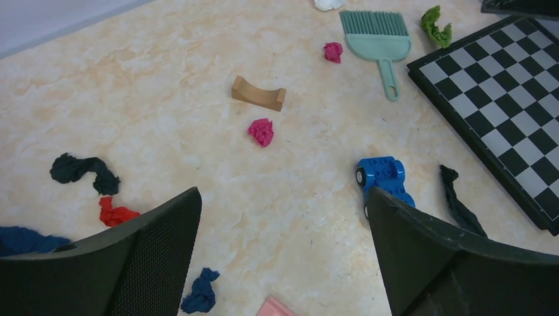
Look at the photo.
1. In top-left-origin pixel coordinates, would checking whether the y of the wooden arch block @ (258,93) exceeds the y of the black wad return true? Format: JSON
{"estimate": "no"}
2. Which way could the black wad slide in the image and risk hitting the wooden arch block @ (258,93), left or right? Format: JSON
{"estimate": "right"}
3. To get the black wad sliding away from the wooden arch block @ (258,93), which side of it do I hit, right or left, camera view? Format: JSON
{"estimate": "right"}
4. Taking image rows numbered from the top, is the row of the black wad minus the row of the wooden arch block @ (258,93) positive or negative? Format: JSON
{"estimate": "positive"}
